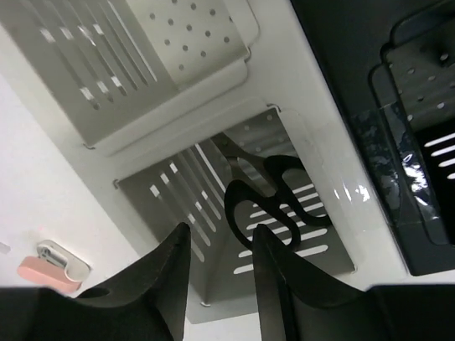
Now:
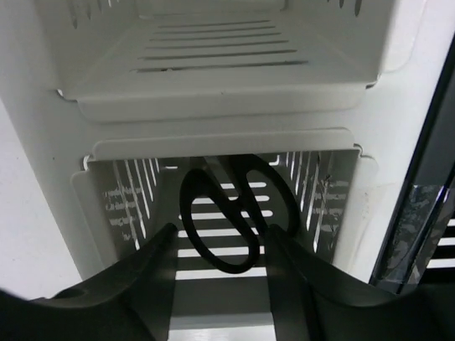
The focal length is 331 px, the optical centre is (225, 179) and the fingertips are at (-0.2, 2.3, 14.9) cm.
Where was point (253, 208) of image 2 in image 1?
[289, 199]
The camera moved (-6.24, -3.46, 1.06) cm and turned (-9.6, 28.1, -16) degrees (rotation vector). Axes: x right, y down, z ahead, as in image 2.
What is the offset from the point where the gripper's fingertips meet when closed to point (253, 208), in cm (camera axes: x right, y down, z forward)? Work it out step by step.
Match in image 1: (289, 199)
Lens distortion: small
Corrected for the turn = (289, 199) rotated by (9.6, -28.1, 16) degrees = (124, 137)
Disparity in x = 124 - 253 = -129 px
Pixels from centre = 124 - 225 = -101 px
Depth = (focal length × move right - pixels from centre × move ahead) / disparity = (331 × (-6.24) - (-101) × 1.06) / (-129) = (-2065.44 - (-107.06)) / (-129) = -1958.38 / (-129) = 15.2 cm
Right of the camera = (x - centre x) × depth / focal length = (253 - 225) × 15.2 / 331 = 1.3 cm
Down from the camera = (y - centre y) × depth / focal length = (208 - 179) × 15.2 / 331 = 1.3 cm
From the fingertips = (right, down, depth) - fingertips = (1.3, 1.3, 15.2) - (-0.2, 2.3, 14.9) = (1.5, -1.0, 0.3) cm
Is that point where the fingertips would close? maybe
